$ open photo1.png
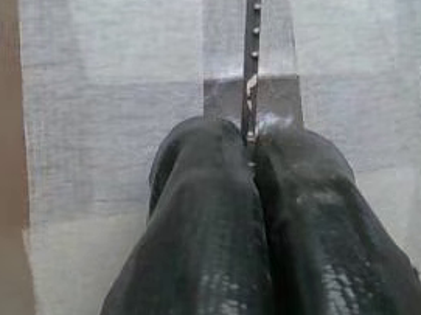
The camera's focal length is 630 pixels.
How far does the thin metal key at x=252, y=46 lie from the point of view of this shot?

Approx. 126 mm

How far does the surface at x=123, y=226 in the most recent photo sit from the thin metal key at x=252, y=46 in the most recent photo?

Approx. 44 mm

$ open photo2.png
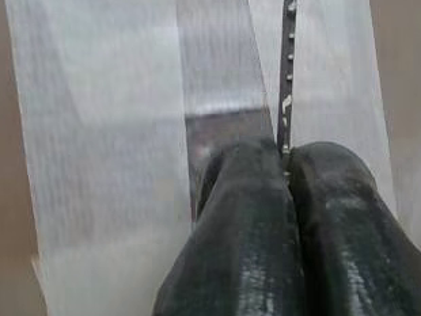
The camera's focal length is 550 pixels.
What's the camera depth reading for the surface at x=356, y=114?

Approx. 143 mm

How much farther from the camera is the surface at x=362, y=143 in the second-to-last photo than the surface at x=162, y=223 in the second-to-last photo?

Approx. 74 mm

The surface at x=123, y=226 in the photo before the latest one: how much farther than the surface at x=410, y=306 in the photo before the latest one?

Approx. 63 mm

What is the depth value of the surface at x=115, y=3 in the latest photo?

Approx. 115 mm

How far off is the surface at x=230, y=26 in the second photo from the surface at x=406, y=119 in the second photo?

Approx. 60 mm

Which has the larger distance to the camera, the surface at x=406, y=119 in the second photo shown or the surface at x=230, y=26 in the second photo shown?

The surface at x=406, y=119 in the second photo shown

